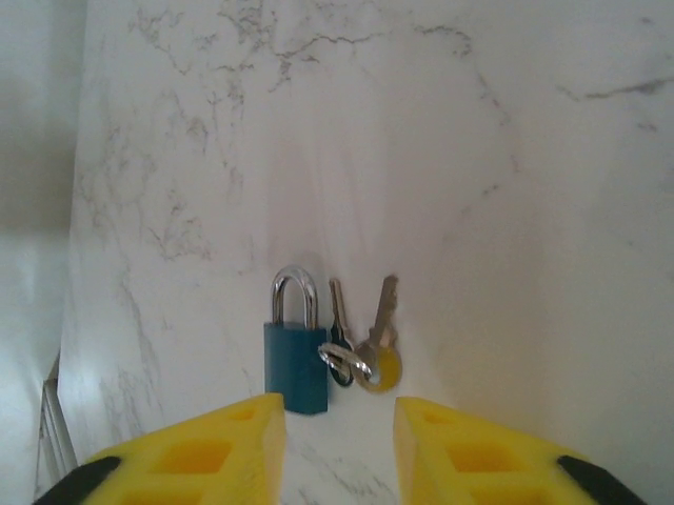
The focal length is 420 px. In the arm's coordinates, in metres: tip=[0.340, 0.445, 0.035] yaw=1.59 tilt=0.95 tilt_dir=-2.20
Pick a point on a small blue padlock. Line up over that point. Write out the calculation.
Small blue padlock: pixel (293, 363)
Spot straight below the gripper: (391, 401)
Error right in the picture: about -0.028 m
Error up in the picture: about 0.008 m
Picture right, in the arm's axes = (cos(yaw), sin(yaw)) = (cos(1.59), sin(1.59)) = (-0.019, 1.000)
Picture up, in the arm's axes = (-sin(yaw), cos(yaw)) = (-1.000, -0.019)
Move = error right * picture right + error up * picture up = -0.028 * (-0.019, 1.000) + 0.008 * (-1.000, -0.019) = (-0.007, -0.028) m
Target = tip + move = (0.340, 0.445) + (-0.007, -0.028) = (0.333, 0.417) m
Distance to move = sqrt((-0.007)^2 + (-0.028)^2) = 0.029 m
Lined up before the move (within 0.02 m)? 0.029 >= 0.02, so no
